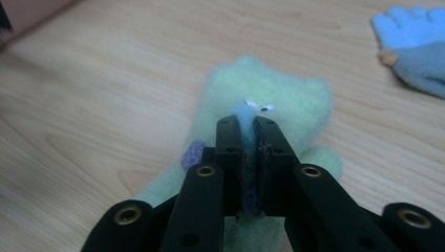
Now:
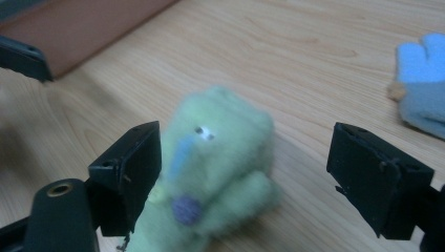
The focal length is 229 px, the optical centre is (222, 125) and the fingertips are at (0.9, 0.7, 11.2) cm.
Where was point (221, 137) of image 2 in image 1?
[280, 109]
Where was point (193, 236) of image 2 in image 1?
[266, 225]
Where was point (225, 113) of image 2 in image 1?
[274, 83]
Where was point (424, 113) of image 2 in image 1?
[426, 73]
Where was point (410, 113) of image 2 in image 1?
[415, 74]
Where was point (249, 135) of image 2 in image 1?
[311, 106]
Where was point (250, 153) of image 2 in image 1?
[318, 126]
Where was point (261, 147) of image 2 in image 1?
[325, 118]
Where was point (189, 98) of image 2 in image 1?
[217, 69]
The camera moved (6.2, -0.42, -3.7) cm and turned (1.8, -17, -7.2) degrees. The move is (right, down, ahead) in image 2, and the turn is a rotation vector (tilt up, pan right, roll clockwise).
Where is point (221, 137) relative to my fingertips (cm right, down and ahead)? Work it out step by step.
In image 1: (280, 109)
Lens distortion: small
Corrected for the turn = (280, 109) rotated by (-1.8, 17, 7.2) degrees = (362, 128)
Disparity in x = 362 - 221 = 141 px
Pixels from centre = 362 - 222 = 140 px
Depth = (focal length × move right - pixels from centre × move ahead) / disparity = (229 × 6.2 - 140 × (-3.7)) / 141 = (1419.8 - (-518)) / 141 = 1937.8 / 141 = 13.7 cm
Right of the camera = (x - centre x) × depth / focal length = (221 - 222) × 13.7 / 229 = -0.1 cm
Down from the camera = (y - centre y) × depth / focal length = (137 - 125) × 13.7 / 229 = 0.7 cm
From the fingertips = (right, down, depth) - fingertips = (-0.1, 0.7, 13.7) - (0.9, 0.7, 11.2) = (-1.0, 0.0, 2.5) cm
Between the fingers? no
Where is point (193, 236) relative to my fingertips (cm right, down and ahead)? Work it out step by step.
In image 1: (266, 225)
Lens distortion: small
Corrected for the turn = (266, 225) rotated by (-1.8, 17, 7.2) degrees = (329, 254)
Disparity in x = 329 - 193 = 136 px
Pixels from centre = 329 - 222 = 107 px
Depth = (focal length × move right - pixels from centre × move ahead) / disparity = (229 × 6.2 - 107 × (-3.7)) / 136 = (1419.8 - (-395.9)) / 136 = 1815.7 / 136 = 13.4 cm
Right of the camera = (x - centre x) × depth / focal length = (193 - 222) × 13.4 / 229 = -1.7 cm
Down from the camera = (y - centre y) × depth / focal length = (236 - 125) × 13.4 / 229 = 6.5 cm
From the fingertips = (right, down, depth) - fingertips = (-1.7, 6.5, 13.4) - (0.9, 0.7, 11.2) = (-2.6, 5.8, 2.2) cm
Between the fingers? no
